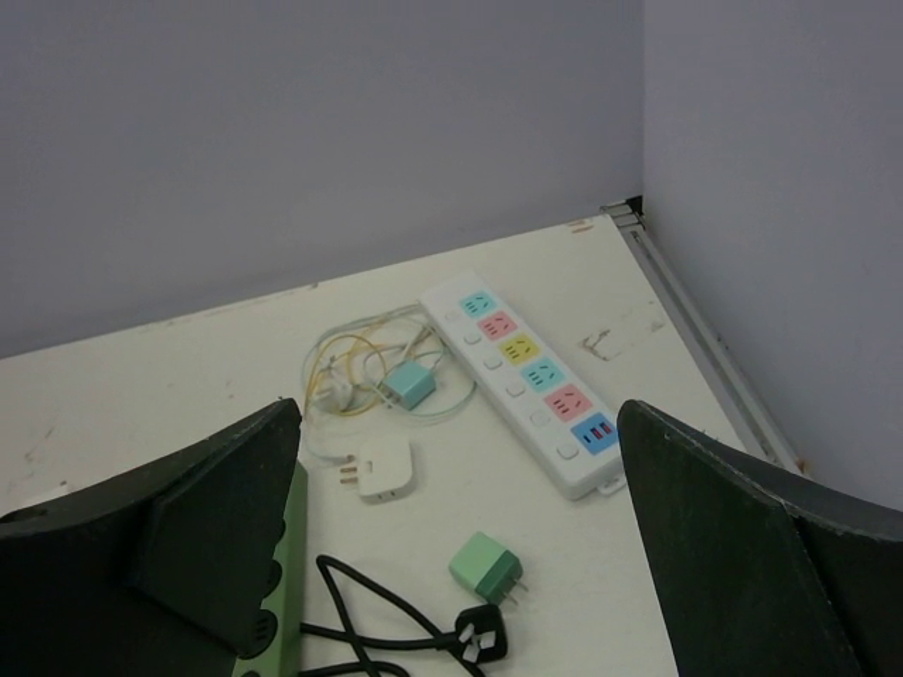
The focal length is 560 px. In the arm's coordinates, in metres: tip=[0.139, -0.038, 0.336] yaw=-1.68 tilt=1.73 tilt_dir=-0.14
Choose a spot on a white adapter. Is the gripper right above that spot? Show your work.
White adapter: at (381, 468)
Where the gripper would land: below the image
Gap right in the image: about -0.150 m
Gap up in the image: about 0.225 m
Image right, in the arm's axes = (cos(yaw), sin(yaw)) = (cos(-1.68), sin(-1.68)) = (-0.109, -0.994)
Image up, in the arm's axes = (-sin(yaw), cos(yaw)) = (0.994, -0.109)
Move = gap right * image right + gap up * image up = -0.150 * (-0.109, -0.994) + 0.225 * (0.994, -0.109) = (0.240, 0.125) m
Target = tip + move = (0.139, -0.038) + (0.240, 0.125) = (0.379, 0.087) m
Length of the move = sqrt(0.240^2 + 0.125^2) = 0.271 m
Lined up (within 0.02 m)? 0.271 >= 0.02, so no
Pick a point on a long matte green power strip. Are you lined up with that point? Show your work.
Long matte green power strip: at (274, 656)
Where the gripper would land: below the image
Gap right in the image: about -0.203 m
Gap up in the image: about 0.050 m
Image right, in the arm's axes = (cos(yaw), sin(yaw)) = (cos(-1.68), sin(-1.68)) = (-0.109, -0.994)
Image up, in the arm's axes = (-sin(yaw), cos(yaw)) = (0.994, -0.109)
Move = gap right * image right + gap up * image up = -0.203 * (-0.109, -0.994) + 0.050 * (0.994, -0.109) = (0.072, 0.196) m
Target = tip + move = (0.139, -0.038) + (0.072, 0.196) = (0.211, 0.158) m
Length of the move = sqrt(0.072^2 + 0.196^2) = 0.209 m
Lined up (within 0.02 m)? 0.209 >= 0.02, so no
